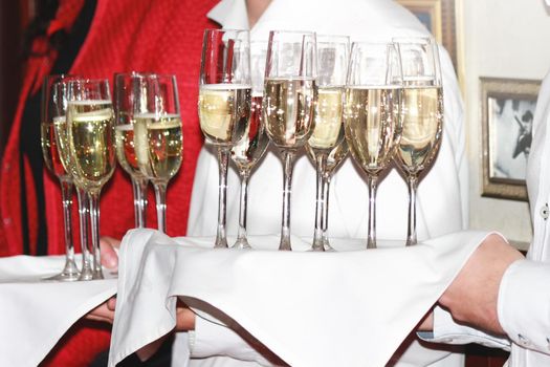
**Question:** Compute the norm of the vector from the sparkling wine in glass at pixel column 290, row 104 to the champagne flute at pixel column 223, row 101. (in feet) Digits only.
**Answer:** 0.3

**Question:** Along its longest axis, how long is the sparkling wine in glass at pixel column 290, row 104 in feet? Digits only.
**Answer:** 0.7

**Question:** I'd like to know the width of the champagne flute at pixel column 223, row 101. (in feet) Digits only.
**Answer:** 0.2

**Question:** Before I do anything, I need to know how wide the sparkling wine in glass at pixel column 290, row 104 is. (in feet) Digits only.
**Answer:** 0.2

